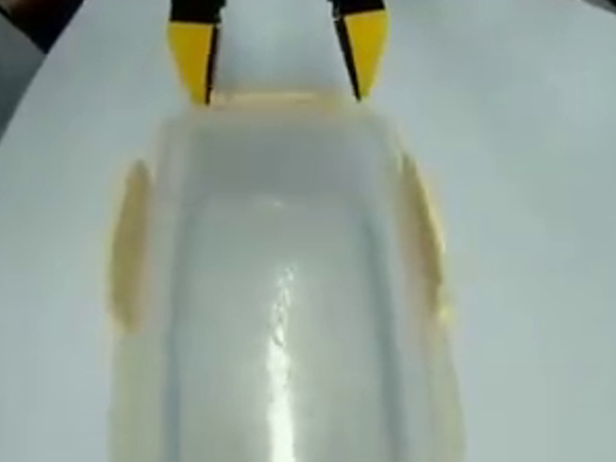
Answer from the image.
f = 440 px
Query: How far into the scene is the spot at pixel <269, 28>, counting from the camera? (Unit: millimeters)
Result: Roughly 397 millimeters from the viewpoint.
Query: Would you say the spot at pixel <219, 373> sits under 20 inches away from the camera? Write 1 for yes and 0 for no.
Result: 1
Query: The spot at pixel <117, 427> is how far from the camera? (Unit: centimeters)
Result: It's roughly 17.8 centimeters from the lens.
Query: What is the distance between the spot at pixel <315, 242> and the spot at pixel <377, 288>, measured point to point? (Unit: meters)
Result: approx 0.043 meters
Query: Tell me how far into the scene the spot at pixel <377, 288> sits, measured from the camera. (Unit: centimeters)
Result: I'd say 22.8 centimeters.
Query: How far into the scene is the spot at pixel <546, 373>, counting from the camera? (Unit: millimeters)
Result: It's about 207 millimeters away.
